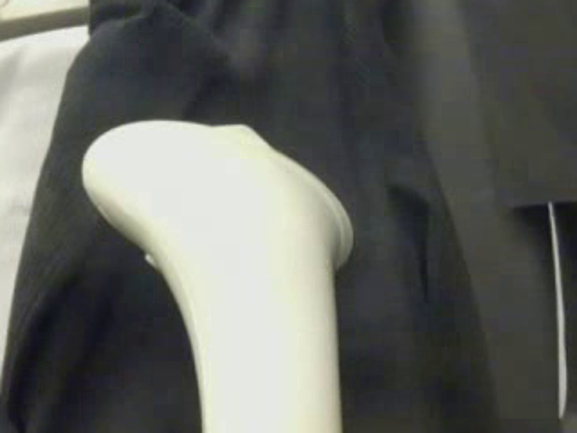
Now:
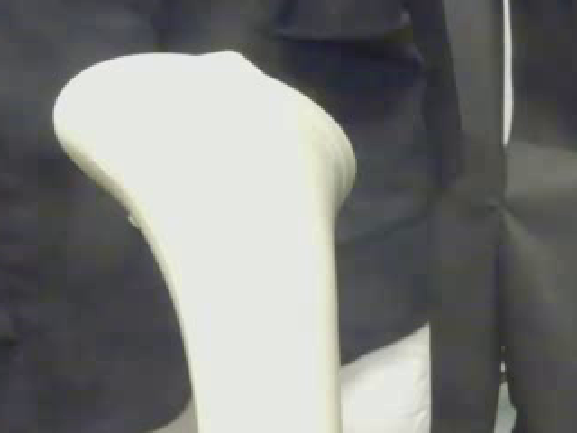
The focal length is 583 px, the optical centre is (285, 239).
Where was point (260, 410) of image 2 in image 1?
moved
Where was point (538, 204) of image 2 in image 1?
out of view
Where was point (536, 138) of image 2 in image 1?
out of view
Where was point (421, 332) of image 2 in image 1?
out of view
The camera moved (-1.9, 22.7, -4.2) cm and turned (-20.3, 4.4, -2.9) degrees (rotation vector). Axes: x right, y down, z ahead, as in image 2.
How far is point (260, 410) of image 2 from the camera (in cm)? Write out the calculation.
Match in image 1: it moved, so can't triangulate
Depth ≈ 11.3 cm
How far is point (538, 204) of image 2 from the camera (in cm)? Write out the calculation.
Match in image 1: out of view, so can't triangulate
Depth ≈ 94.8 cm
